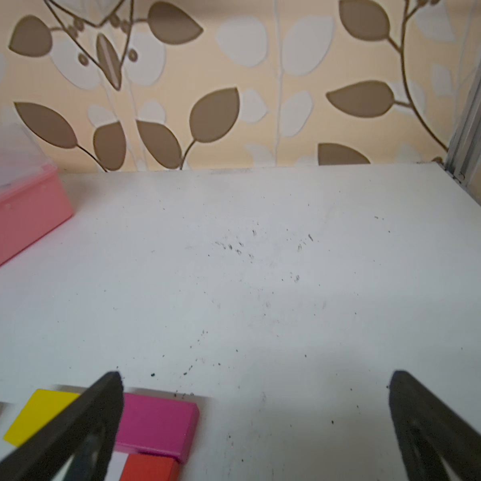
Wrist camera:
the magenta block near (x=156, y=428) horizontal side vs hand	left
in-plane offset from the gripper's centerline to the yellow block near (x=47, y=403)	left by 14.9 cm, down by 10.0 cm
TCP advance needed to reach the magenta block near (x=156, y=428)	4.3 cm
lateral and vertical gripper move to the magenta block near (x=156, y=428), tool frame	left by 6.4 cm, down by 9.8 cm
